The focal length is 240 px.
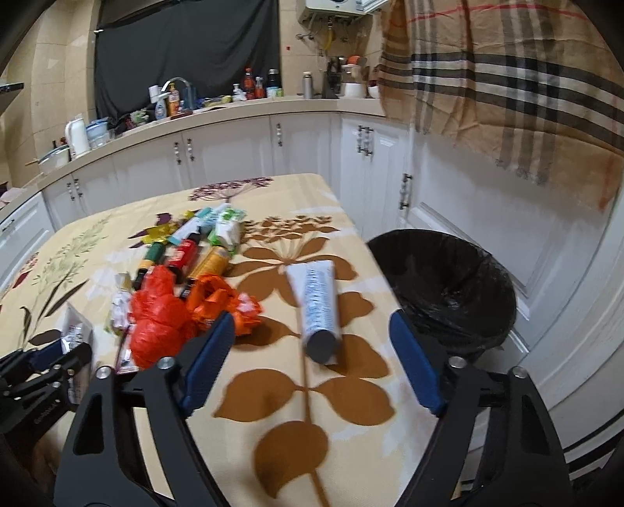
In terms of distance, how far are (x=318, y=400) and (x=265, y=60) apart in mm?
1841

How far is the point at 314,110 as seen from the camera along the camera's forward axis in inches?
39.94

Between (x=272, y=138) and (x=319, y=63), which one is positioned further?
(x=319, y=63)

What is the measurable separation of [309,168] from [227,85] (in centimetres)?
92.3

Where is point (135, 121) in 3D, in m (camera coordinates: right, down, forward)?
(-1.269, -0.932, 1.177)

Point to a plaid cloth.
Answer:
(507,78)

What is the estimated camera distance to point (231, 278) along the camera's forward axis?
0.737 ft

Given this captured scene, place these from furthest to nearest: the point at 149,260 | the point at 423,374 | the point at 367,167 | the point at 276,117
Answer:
the point at 276,117
the point at 367,167
the point at 149,260
the point at 423,374

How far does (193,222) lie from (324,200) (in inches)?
7.68

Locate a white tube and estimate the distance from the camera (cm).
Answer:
[318,293], 16.6 cm

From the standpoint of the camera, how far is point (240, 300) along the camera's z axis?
165 millimetres

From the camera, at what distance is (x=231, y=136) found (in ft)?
3.302

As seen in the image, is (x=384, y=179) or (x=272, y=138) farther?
(x=272, y=138)

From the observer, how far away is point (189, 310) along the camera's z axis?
16.0 cm

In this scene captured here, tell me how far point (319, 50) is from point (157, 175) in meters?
1.331

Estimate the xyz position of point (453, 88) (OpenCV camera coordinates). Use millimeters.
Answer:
(279, -323, 335)

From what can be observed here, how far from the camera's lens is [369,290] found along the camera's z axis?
20.4cm

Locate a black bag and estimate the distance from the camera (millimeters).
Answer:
(449, 289), 426 millimeters

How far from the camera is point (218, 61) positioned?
1.178 m

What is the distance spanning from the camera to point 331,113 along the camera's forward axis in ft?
3.454
